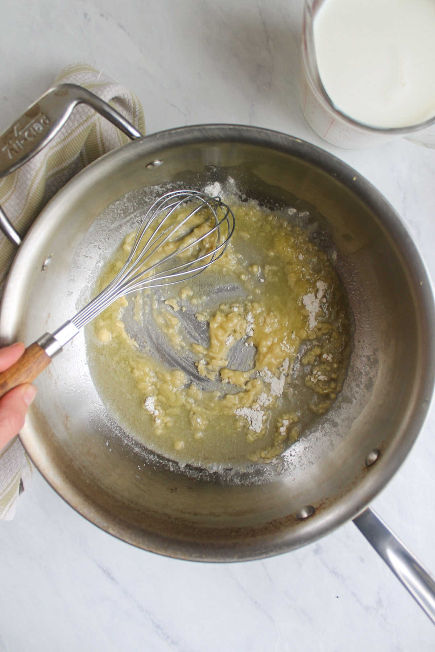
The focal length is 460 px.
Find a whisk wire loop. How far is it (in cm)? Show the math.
Pixel: (157, 242)
Opposite edges: (74, 322), (222, 203)
Size in the image = sqrt((222 - 74)^2 + (322 - 203)^2) = 190 px
Real size ≈ 13.5 cm
Depth = focal length * real size / size in the image = 460 * 13.5 / 190 = 32.7 cm
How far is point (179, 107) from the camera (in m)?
0.313
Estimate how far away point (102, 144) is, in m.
0.288
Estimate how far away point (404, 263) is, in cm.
26.8
